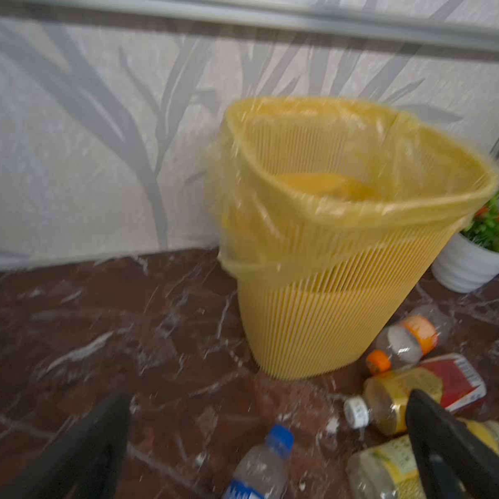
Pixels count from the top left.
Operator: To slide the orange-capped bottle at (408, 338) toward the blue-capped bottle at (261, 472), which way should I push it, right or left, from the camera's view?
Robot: Left.
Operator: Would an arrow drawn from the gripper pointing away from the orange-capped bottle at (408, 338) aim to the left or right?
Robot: Left.
